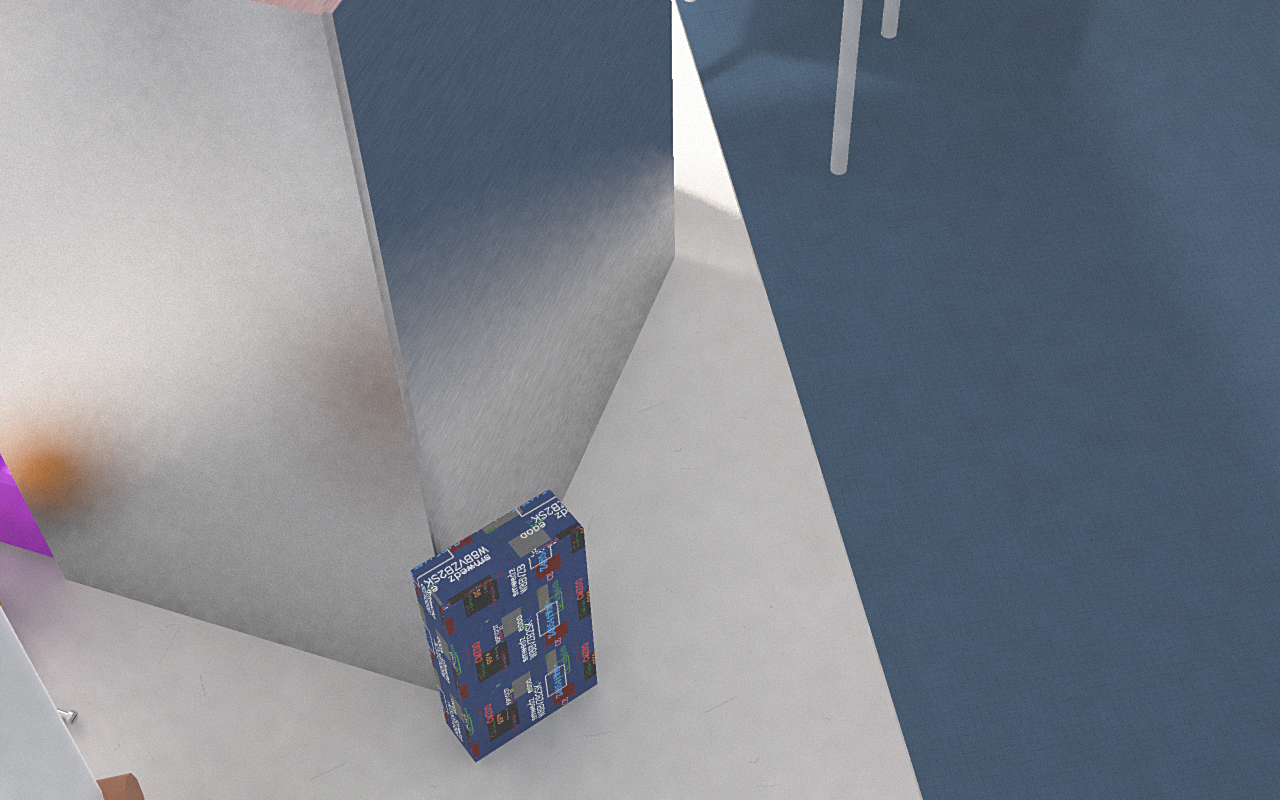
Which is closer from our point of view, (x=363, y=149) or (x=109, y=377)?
(x=363, y=149)

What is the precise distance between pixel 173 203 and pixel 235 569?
1.148 feet

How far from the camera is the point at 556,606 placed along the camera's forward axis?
3.431ft

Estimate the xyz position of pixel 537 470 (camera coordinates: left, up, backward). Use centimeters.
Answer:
(7.1, -4.9, -116.5)

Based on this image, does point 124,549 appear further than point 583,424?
No

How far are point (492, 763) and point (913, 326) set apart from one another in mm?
1627

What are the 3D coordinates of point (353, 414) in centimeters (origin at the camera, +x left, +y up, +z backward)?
(15.8, -0.8, -92.4)

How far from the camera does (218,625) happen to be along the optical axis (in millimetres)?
1187

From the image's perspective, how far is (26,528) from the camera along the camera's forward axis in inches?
47.19

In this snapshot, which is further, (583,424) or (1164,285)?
(1164,285)

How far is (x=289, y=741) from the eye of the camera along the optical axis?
112.7 cm

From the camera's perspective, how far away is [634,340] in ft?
4.404

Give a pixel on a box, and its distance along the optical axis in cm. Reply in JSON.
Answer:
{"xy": [509, 623], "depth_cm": 102.4}

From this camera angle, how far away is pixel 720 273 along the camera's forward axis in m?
1.394

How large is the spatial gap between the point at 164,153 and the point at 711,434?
1.884 ft

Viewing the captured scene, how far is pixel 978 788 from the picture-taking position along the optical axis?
2.112 metres

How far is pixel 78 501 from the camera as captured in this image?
3.657 feet

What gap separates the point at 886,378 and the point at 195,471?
5.409 feet
